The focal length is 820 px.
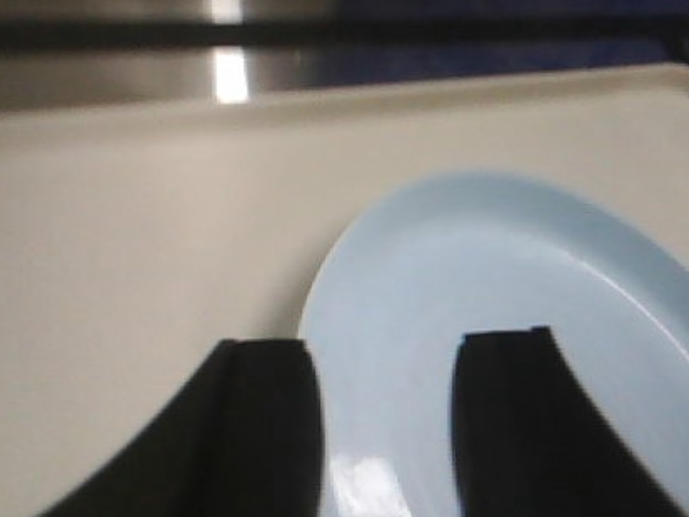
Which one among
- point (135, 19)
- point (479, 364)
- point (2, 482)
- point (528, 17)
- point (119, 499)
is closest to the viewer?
point (119, 499)

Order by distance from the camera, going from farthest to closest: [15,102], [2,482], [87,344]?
[15,102] → [87,344] → [2,482]

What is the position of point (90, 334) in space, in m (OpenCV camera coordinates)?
(-0.073, 0.022, 0.247)

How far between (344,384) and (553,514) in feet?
0.600

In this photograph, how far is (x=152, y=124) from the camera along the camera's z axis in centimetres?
28.3

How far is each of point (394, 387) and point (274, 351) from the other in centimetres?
16.4

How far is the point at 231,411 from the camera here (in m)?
0.094

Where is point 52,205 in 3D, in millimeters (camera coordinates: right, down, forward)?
(-90, -17, 261)

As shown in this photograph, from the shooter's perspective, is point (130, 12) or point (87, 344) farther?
point (130, 12)

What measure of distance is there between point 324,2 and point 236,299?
14.7 cm

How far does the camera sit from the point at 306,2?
1.117 ft

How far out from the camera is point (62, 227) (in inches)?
10.22

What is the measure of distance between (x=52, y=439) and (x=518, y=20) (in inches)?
10.99

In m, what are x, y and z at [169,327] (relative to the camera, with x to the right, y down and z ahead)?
(-0.052, 0.021, 0.255)

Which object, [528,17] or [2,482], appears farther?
[528,17]

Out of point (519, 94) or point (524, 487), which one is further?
point (519, 94)

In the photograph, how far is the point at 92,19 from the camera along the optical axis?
29.7 centimetres

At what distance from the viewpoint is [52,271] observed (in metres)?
0.252

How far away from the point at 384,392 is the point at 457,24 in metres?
0.190

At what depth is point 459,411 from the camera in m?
0.095

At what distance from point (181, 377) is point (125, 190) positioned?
0.065 m

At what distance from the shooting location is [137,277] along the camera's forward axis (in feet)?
0.853

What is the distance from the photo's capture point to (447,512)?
249mm
